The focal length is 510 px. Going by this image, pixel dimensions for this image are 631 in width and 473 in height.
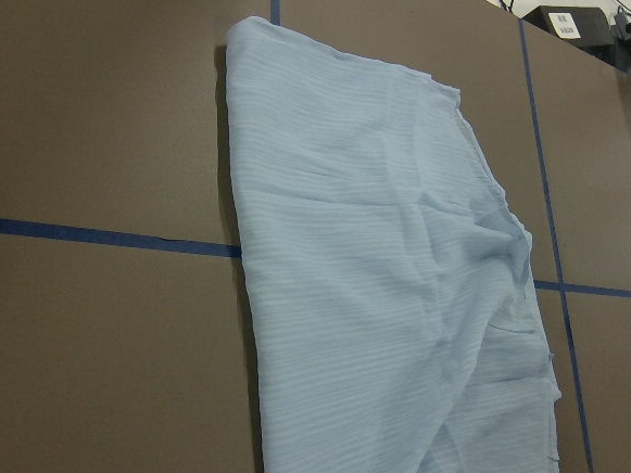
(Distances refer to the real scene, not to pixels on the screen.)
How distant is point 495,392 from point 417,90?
0.336 metres

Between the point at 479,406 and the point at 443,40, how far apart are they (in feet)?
1.412

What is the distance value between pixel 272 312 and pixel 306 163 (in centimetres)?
14.3

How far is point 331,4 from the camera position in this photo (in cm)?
53.8

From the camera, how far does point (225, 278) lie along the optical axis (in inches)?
15.65

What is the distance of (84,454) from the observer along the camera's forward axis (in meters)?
0.316

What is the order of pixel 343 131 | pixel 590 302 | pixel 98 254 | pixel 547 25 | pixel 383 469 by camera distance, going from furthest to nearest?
1. pixel 547 25
2. pixel 590 302
3. pixel 343 131
4. pixel 383 469
5. pixel 98 254

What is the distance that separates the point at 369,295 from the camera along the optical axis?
0.459m

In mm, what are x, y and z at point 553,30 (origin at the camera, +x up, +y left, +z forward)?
(352, -406, 861)

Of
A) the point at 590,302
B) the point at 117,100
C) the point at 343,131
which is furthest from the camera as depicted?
the point at 590,302

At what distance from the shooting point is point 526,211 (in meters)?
0.629

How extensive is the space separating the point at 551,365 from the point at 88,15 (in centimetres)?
57.0

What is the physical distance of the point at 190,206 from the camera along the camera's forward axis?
39.6cm

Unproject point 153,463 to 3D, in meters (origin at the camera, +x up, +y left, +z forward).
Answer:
(-0.151, 0.107, 0.335)

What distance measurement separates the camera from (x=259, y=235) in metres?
0.412

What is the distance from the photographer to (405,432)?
43.8cm

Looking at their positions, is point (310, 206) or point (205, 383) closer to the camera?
point (205, 383)

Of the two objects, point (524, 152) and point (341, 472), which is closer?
point (341, 472)

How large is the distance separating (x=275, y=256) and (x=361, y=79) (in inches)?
8.91

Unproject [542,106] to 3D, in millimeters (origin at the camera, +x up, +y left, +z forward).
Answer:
(183, -320, 711)

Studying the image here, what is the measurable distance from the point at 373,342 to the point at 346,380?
4.4cm

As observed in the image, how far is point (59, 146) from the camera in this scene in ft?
1.164
